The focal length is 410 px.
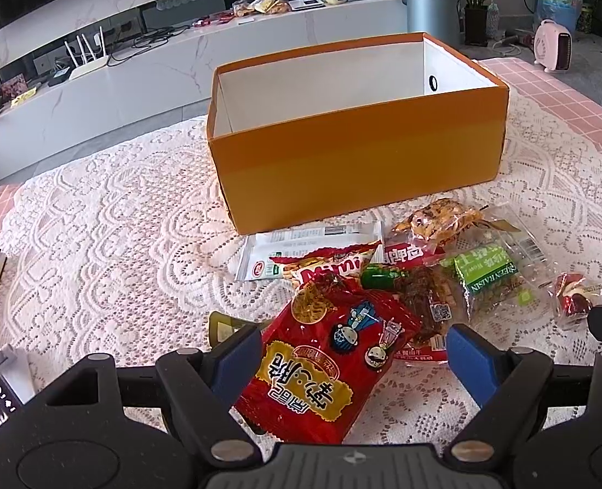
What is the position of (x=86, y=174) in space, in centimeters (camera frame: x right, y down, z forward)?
(-35.3, -11.0, 59.6)

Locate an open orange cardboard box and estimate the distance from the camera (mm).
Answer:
[358, 143], 363 mm

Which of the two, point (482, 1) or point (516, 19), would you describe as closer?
point (482, 1)

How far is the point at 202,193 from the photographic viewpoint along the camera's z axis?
1.607ft

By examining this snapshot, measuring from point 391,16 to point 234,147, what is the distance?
168.8 cm

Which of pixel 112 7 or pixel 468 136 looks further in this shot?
pixel 112 7

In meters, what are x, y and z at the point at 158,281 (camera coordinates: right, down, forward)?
(-0.145, 0.038, 0.396)

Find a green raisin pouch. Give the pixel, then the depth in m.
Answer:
(492, 277), 0.282 m

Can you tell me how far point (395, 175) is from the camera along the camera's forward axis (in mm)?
394

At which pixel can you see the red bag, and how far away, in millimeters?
(331,357), 251 millimeters

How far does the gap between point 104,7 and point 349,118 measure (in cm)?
184.1

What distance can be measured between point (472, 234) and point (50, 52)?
2.103 m

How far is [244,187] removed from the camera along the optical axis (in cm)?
37.6

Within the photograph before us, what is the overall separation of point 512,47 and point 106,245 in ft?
7.108

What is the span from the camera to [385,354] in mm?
254

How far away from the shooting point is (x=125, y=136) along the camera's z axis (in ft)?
5.346

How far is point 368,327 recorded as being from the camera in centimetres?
25.7

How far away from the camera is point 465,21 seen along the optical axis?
5.883 ft

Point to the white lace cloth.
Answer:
(122, 242)

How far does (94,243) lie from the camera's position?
45.8 centimetres

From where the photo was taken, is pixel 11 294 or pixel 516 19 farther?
pixel 516 19
